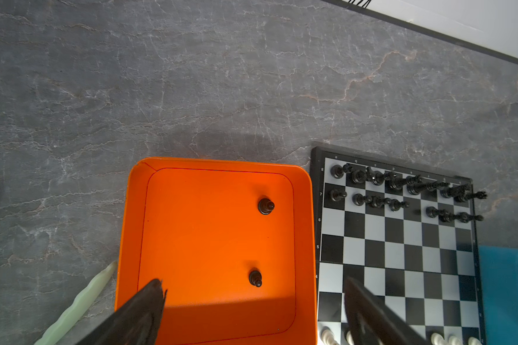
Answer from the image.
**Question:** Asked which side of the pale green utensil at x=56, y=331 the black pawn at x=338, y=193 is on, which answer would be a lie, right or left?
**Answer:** left

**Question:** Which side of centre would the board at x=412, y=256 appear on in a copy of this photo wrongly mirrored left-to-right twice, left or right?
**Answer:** right

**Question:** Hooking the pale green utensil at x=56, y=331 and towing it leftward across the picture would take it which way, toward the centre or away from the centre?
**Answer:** away from the centre

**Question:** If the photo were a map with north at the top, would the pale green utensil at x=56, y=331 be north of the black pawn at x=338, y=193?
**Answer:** no

